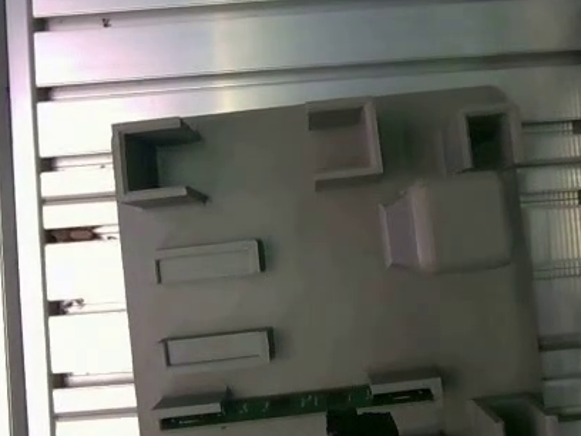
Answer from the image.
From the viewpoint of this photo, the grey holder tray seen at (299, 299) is twelve inches away.
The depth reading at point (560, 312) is twelve inches.
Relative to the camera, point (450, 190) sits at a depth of six inches.
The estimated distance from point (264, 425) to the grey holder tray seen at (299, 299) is three inches.
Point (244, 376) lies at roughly twelve inches from the camera.
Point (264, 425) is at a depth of twelve inches.
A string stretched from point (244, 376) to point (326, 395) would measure two inches.
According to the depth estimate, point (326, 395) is twelve inches from the camera.
